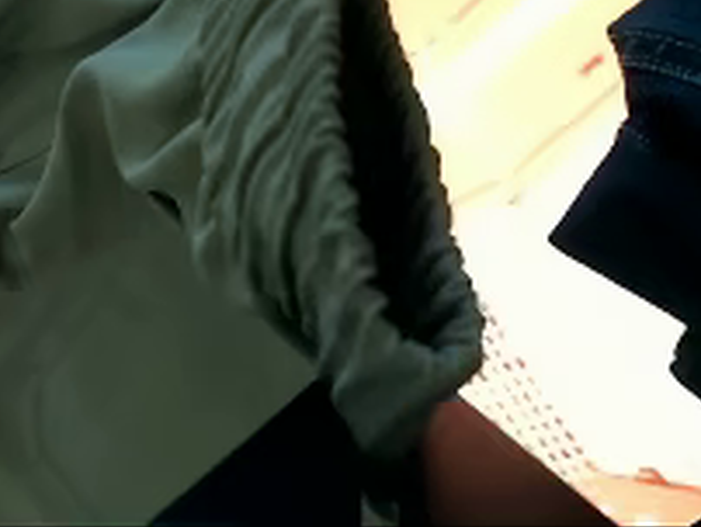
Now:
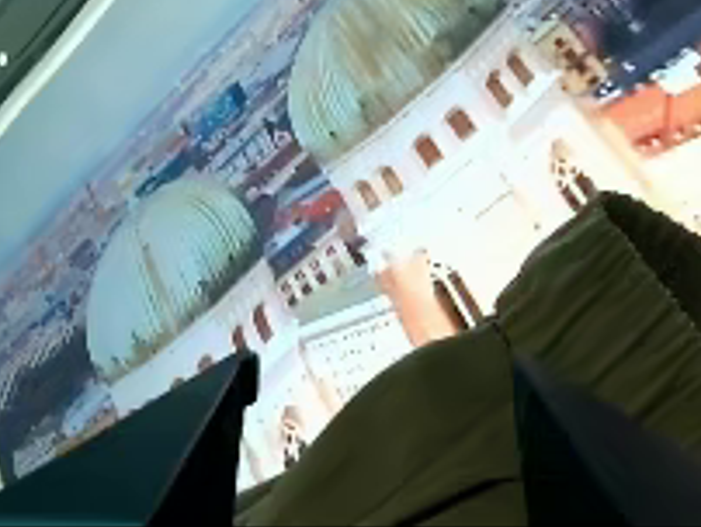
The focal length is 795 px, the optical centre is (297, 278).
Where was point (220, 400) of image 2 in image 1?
on the gripper
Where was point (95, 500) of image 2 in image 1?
on the gripper
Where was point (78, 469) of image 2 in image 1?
on the gripper
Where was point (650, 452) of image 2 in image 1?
on the gripper
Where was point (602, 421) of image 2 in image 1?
on the gripper
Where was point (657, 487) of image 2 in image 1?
on the gripper
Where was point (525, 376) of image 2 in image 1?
on the gripper
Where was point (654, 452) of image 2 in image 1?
on the gripper
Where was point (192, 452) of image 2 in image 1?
on the gripper
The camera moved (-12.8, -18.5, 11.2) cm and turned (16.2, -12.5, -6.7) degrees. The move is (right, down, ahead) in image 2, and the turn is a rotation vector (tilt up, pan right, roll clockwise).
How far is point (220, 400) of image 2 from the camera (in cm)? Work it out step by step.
Match in image 1: it moves with the camera, so can't triangulate
Estimated depth ~ 13.8 cm
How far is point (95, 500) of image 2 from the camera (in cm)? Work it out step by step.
Match in image 1: it moves with the camera, so can't triangulate
Estimated depth ~ 10.3 cm
